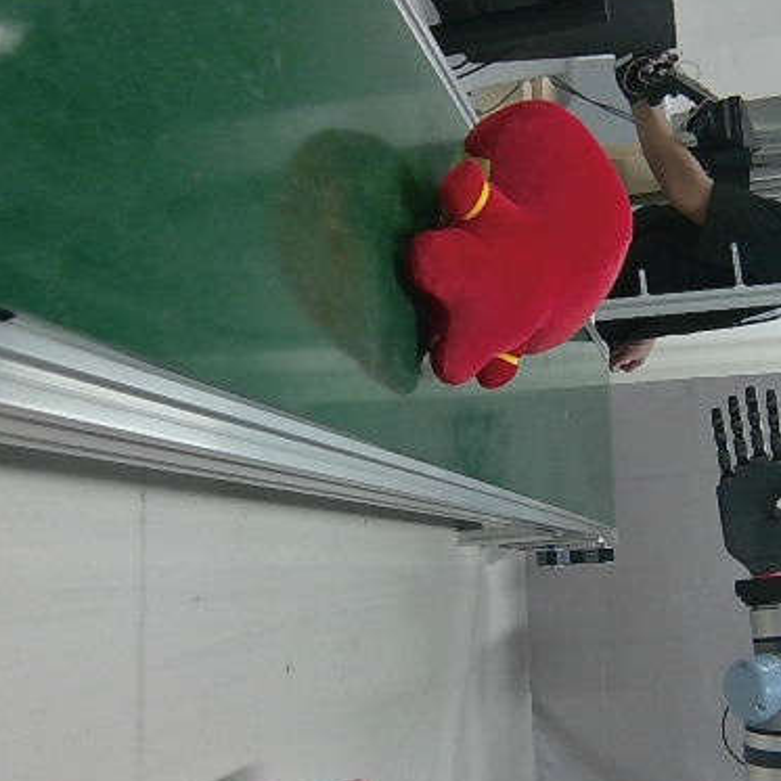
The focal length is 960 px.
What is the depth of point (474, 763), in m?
1.330
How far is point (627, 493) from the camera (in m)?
1.728
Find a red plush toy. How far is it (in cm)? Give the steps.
Location: (522, 264)
Edge pixels: (452, 382), (582, 124)
Apparent span = sqrt((582 - 452)**2 + (382 - 124)**2) = 289 px
Real span ~ 16.5 cm
Distance = focal length * real span / apparent span = 960 * 16.5 / 289 = 54.8 cm
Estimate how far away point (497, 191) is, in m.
0.531
